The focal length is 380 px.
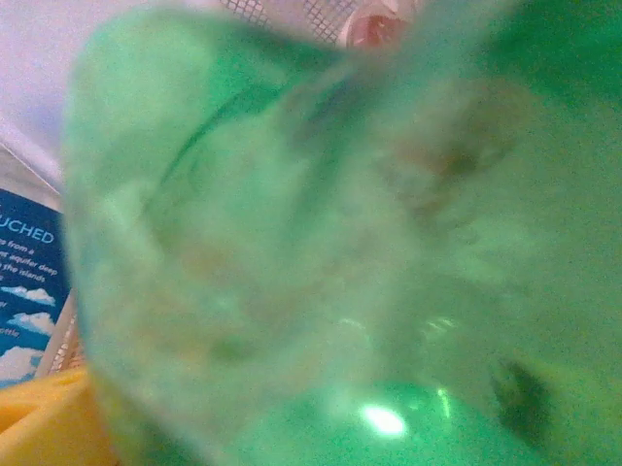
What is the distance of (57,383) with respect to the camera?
7.7 centimetres

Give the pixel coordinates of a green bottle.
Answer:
(321, 252)

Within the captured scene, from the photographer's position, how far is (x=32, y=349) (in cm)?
34.8

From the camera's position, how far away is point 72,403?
71mm

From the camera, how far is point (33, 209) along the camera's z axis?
0.38 m

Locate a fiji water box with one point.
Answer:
(24, 282)

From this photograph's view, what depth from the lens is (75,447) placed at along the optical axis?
0.07m

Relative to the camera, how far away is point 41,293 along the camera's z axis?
1.196 ft

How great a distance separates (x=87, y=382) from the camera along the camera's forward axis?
0.08 metres

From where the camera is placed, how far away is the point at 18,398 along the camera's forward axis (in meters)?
0.07
